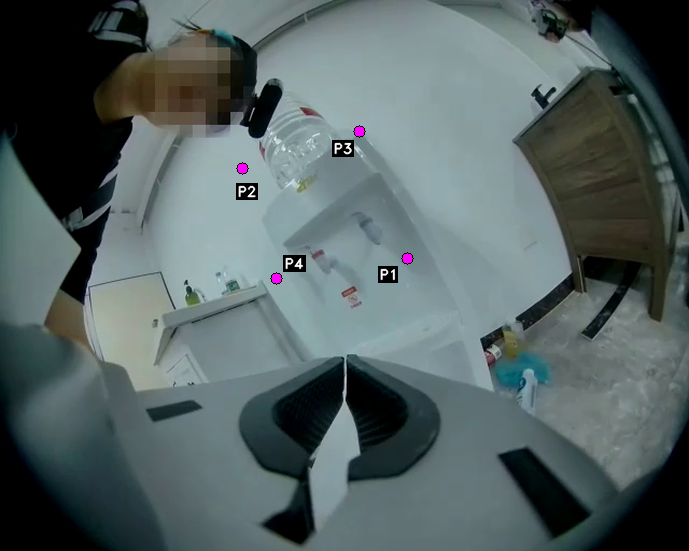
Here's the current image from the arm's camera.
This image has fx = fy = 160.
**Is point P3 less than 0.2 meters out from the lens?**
no

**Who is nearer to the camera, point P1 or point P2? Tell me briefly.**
Going with point P1.

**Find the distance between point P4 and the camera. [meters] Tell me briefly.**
It's about 0.763 meters away.

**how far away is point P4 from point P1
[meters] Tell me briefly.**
About 0.655 meters, straight-line.

